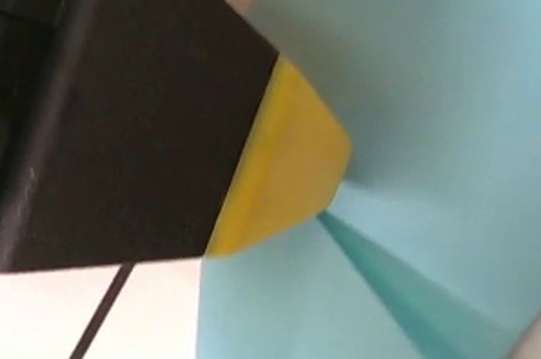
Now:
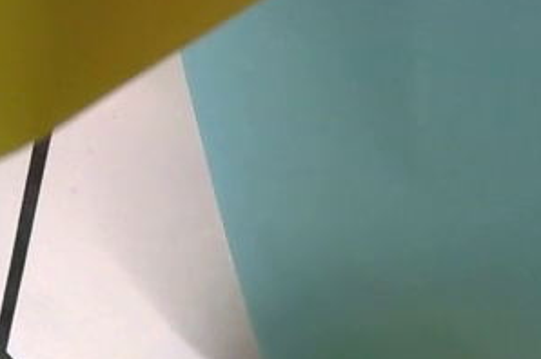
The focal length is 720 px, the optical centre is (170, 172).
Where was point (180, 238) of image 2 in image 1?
out of view
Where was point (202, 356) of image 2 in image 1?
out of view
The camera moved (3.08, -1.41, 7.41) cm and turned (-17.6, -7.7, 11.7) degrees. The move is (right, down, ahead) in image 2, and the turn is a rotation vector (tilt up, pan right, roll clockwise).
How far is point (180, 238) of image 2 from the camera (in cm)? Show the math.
Same point in image 1: out of view, so can't triangulate
Estimated depth ≈ 10.4 cm
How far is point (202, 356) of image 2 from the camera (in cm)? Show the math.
Same point in image 1: out of view, so can't triangulate
Estimated depth ≈ 10.6 cm
